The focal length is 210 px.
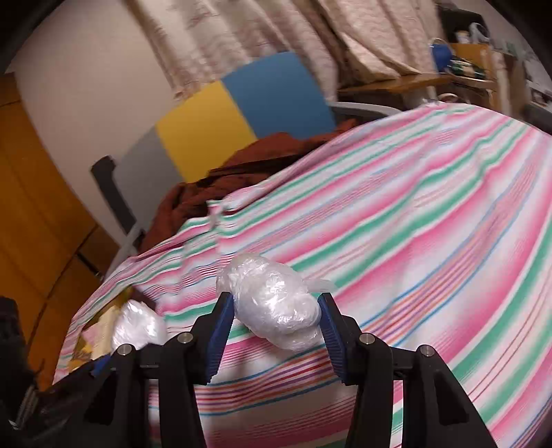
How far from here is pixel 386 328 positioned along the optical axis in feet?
0.44

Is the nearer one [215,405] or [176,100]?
[215,405]

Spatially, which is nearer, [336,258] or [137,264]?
[336,258]

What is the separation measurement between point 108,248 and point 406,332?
164.8 centimetres

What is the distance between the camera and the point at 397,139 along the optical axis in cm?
32.1

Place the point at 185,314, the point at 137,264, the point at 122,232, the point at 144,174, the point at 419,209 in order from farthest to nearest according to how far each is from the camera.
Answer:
the point at 122,232 > the point at 144,174 > the point at 137,264 > the point at 185,314 > the point at 419,209

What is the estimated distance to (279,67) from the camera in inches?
28.43

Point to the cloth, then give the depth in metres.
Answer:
(414, 224), 0.188 metres

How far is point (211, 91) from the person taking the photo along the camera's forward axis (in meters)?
0.75

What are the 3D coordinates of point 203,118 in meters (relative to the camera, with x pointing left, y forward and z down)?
(0.315, 0.786, -0.541)

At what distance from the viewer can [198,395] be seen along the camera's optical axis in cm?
15.2

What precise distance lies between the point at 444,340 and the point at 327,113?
974 mm

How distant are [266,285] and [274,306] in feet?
0.04

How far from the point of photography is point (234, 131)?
81.9 centimetres

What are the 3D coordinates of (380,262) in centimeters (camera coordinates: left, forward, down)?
(-9.8, 17.9, 2.0)

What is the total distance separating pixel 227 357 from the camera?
17.6cm

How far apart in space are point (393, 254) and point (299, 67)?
97.5 cm

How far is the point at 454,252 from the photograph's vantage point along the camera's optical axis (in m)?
0.14
